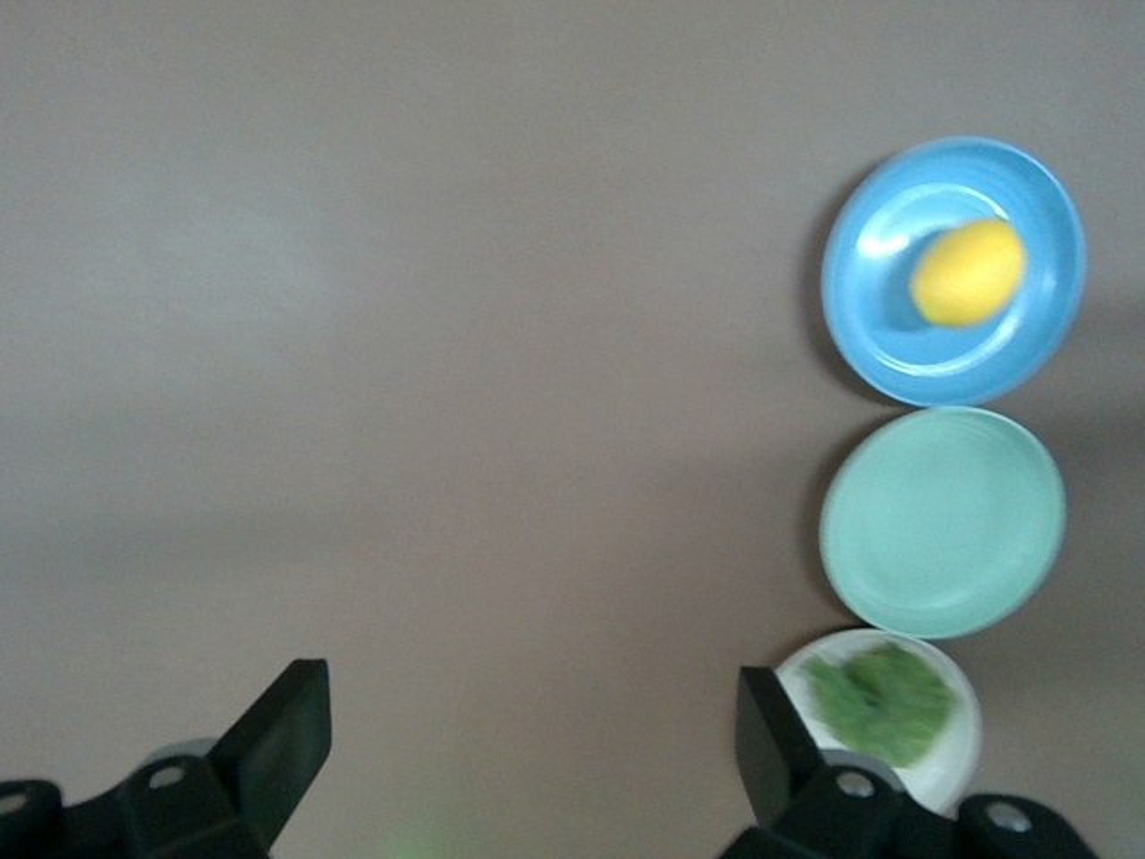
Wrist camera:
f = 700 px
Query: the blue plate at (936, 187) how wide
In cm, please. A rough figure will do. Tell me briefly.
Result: I'd say 20 centimetres.
